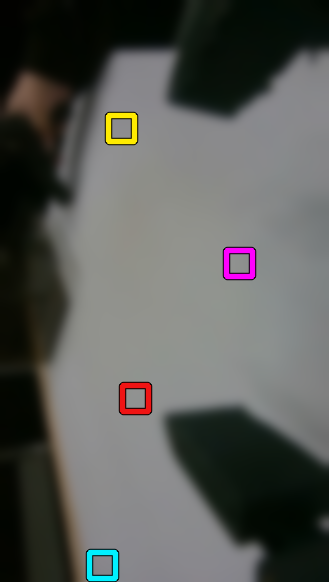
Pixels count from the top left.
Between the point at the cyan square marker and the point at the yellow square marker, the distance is 48.3 centimetres.
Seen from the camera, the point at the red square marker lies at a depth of 28.1 centimetres.
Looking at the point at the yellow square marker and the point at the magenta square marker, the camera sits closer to the point at the magenta square marker.
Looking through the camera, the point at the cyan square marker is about 30.4 centimetres away.
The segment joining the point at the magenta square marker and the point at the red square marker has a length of 16.5 centimetres.
